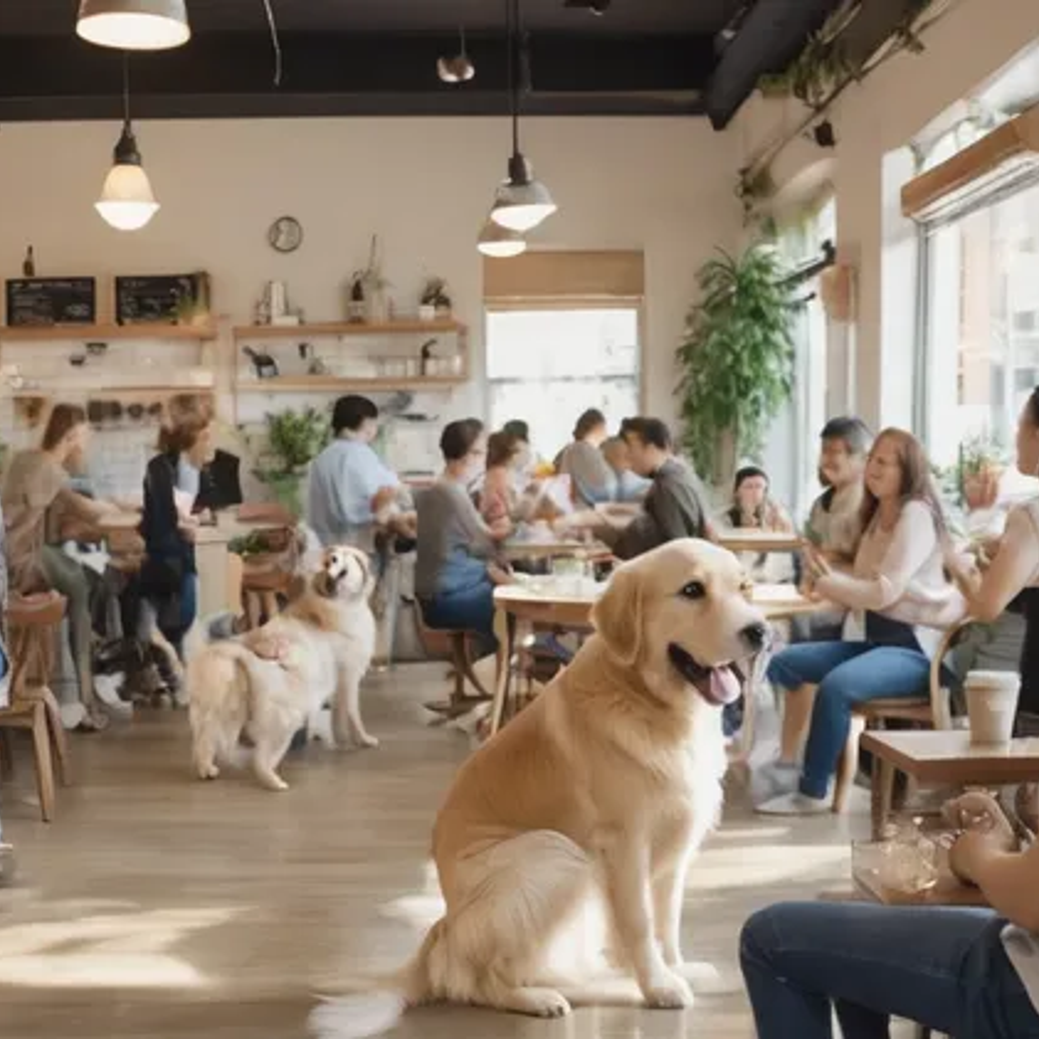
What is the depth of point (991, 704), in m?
2.94
